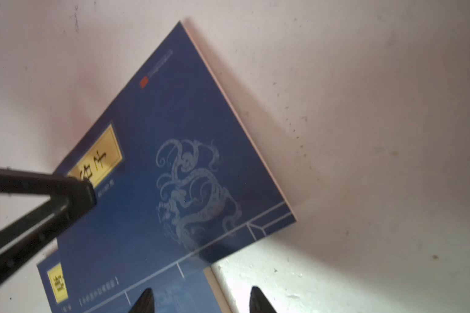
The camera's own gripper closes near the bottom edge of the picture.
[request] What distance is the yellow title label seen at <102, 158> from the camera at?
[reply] Approximately 17.1 cm.
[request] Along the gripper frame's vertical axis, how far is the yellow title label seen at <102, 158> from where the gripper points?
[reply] 2.9 cm up.
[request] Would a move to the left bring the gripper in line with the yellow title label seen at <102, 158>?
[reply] Yes.
